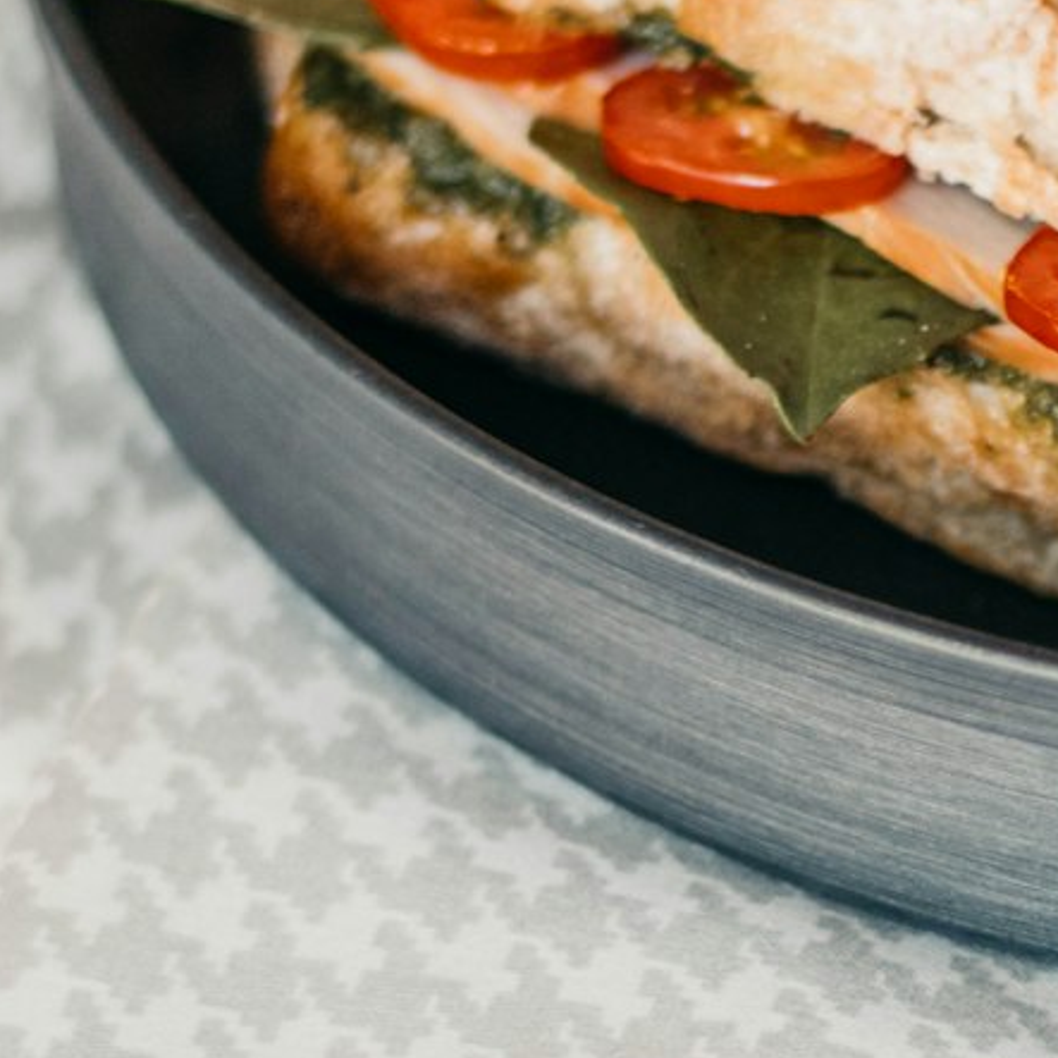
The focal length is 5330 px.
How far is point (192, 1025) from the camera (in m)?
0.471
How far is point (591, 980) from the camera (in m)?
0.476
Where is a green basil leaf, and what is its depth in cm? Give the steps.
Pixel: (777, 287)
Opposite edges: (536, 144), (920, 364)
Size in the image = sqrt((920 - 536)^2 + (364 - 144)^2) = 443 px
Real size ≈ 4.2 cm
Distance = focal length * real size / size in the image = 5330 * 4.2 / 443 = 50.5 cm
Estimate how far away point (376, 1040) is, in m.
0.472
